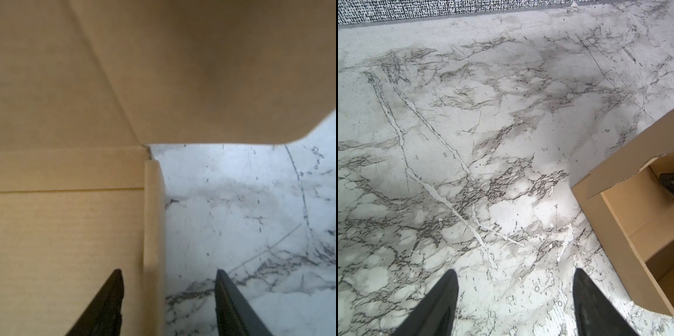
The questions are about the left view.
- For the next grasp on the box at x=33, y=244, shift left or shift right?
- left
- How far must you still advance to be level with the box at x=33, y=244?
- approx. 28 millimetres
